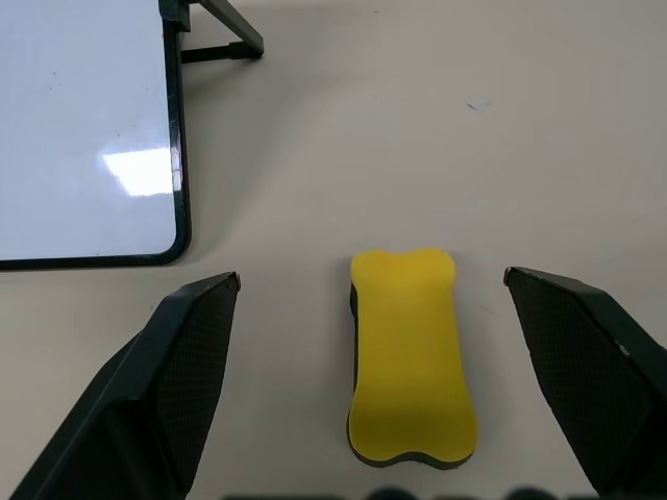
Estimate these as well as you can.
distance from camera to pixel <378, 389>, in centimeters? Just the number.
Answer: 12.2
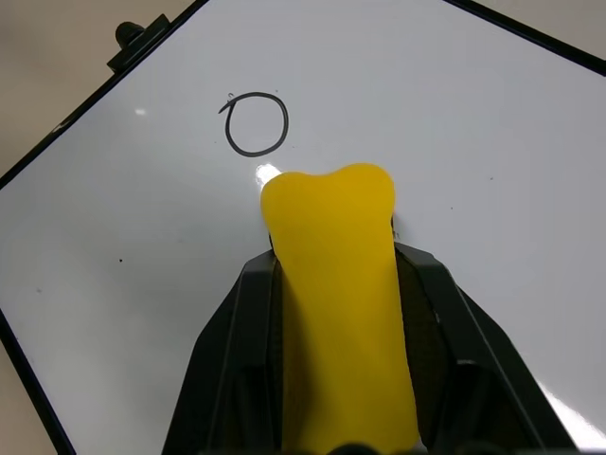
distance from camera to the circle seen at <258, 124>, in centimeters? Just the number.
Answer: 13.5
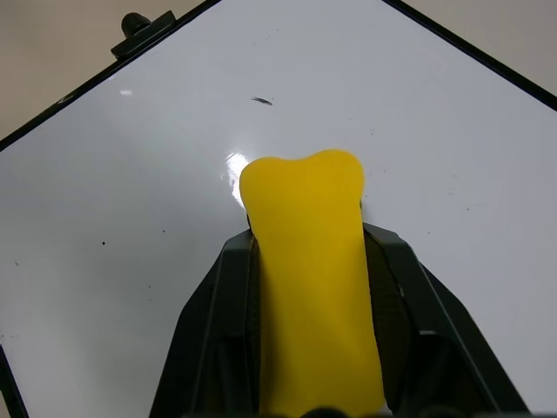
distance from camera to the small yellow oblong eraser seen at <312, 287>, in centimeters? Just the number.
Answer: 8.5
